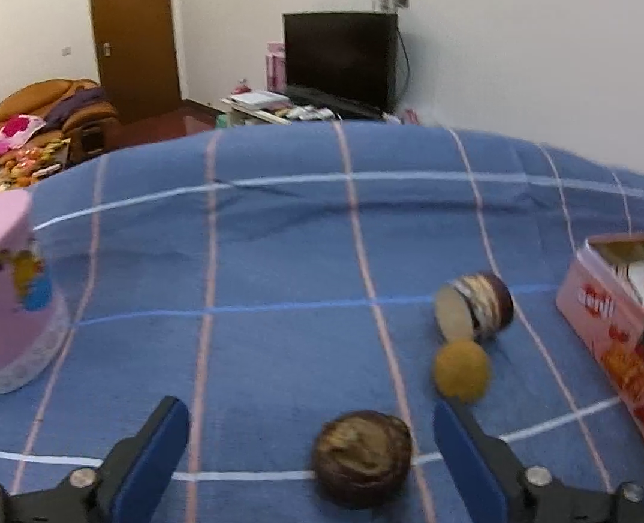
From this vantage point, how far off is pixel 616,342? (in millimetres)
155 mm

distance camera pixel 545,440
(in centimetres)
13.1 cm

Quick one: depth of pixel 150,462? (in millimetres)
74 mm

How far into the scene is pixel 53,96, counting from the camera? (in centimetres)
249.2 cm

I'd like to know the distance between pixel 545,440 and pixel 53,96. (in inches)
152.4 in

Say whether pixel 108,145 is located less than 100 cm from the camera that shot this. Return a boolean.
false

